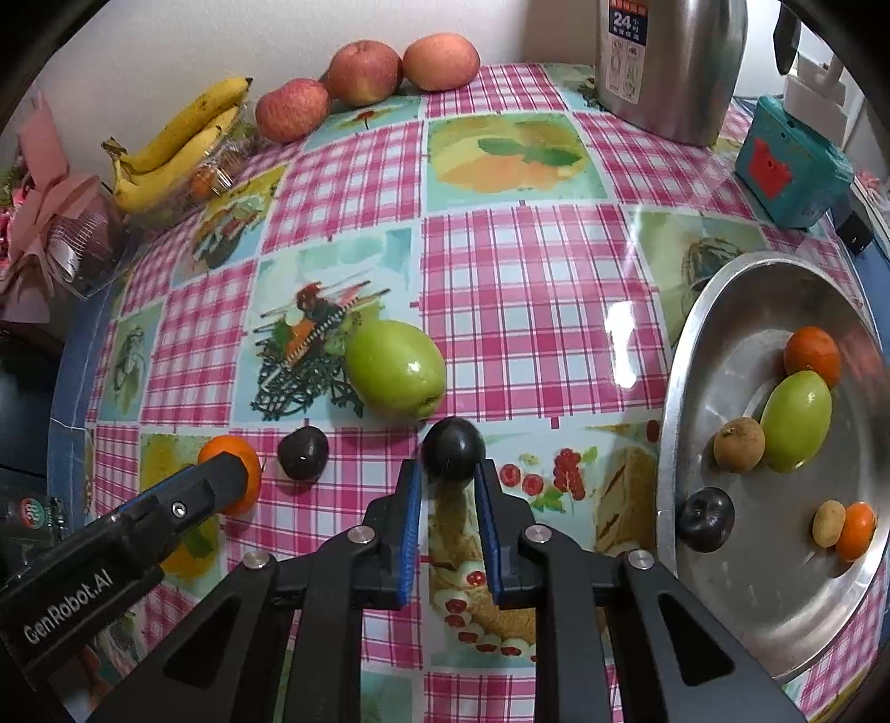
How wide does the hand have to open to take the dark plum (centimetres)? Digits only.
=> 2.6
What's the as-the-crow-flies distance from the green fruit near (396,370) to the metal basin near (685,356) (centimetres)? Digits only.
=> 11.5
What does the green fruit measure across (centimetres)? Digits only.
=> 4.3
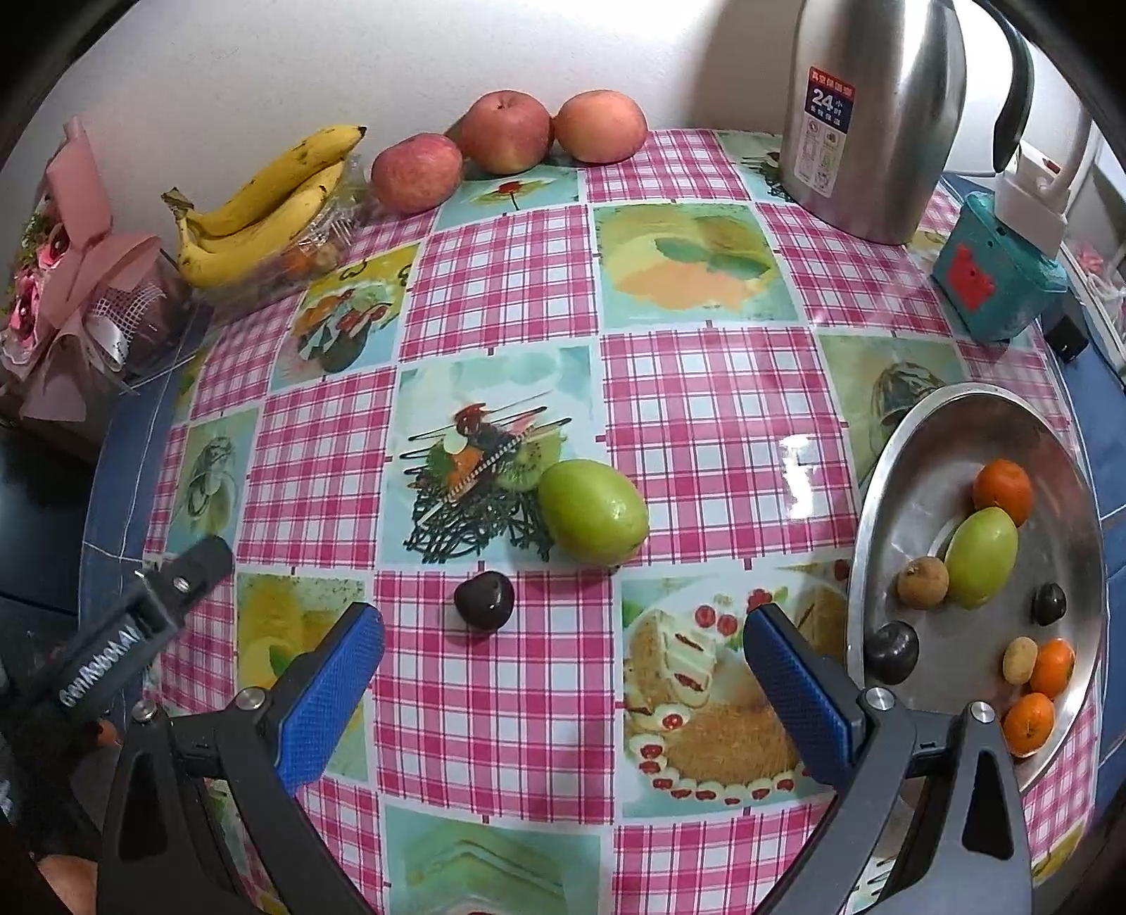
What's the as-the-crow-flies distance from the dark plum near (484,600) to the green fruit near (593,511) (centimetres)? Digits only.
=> 6.1
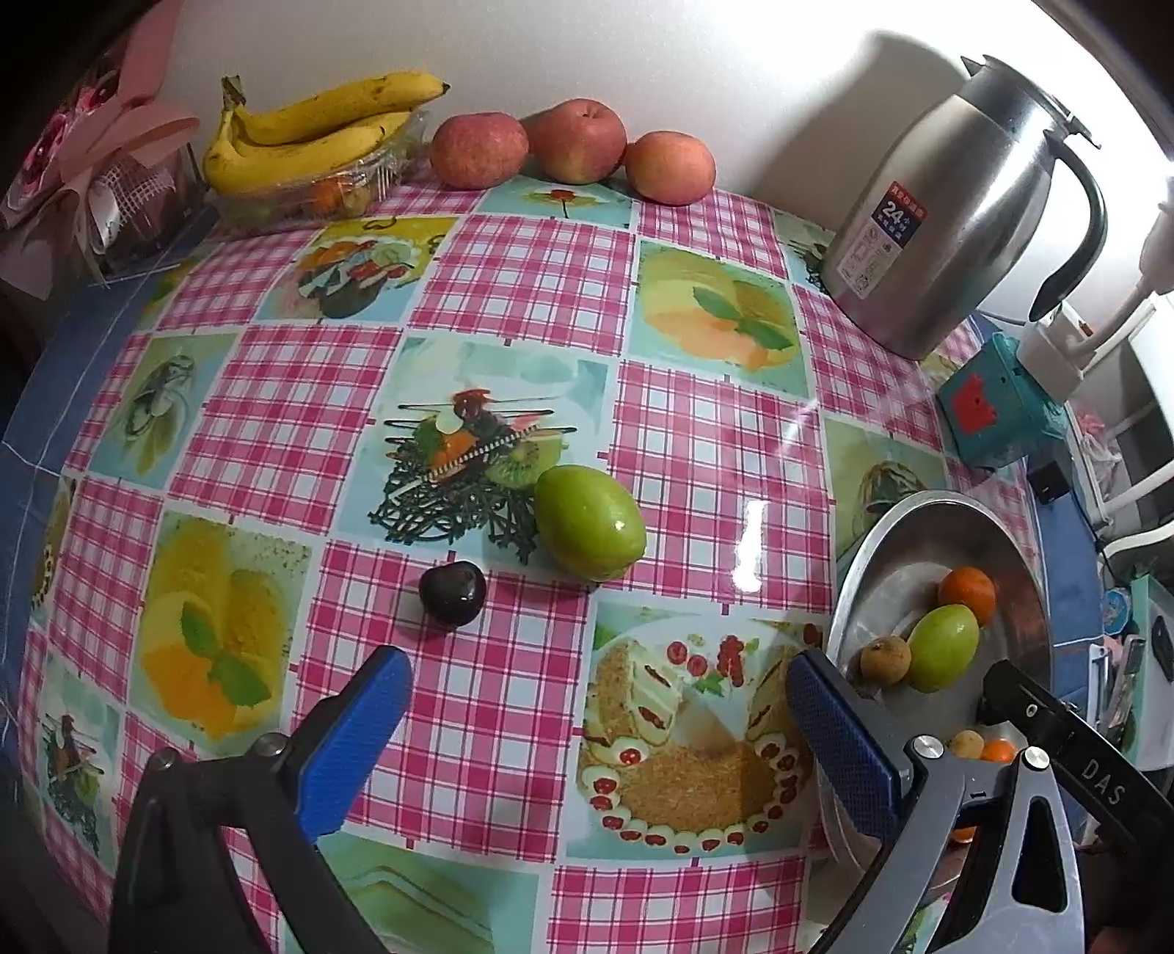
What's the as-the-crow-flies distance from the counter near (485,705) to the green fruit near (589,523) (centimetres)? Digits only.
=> 8.6
